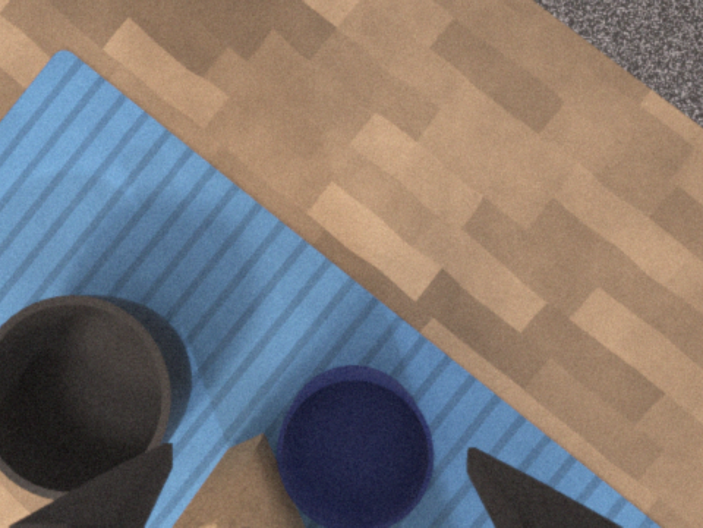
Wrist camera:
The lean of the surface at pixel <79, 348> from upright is 90°.
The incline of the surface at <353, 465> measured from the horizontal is 0°.
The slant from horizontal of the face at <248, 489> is 90°.
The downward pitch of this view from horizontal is 88°.
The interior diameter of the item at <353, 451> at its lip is 7.8 cm.
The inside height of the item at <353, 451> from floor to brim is 2.9 cm.
